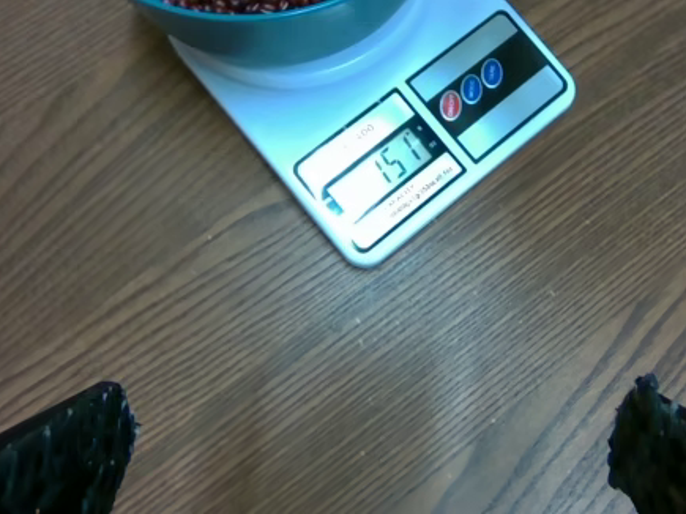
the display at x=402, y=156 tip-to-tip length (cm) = 5
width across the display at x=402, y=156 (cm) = 2
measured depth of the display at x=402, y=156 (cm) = 26
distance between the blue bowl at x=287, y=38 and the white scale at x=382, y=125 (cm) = 7
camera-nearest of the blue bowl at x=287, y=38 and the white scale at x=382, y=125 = blue bowl
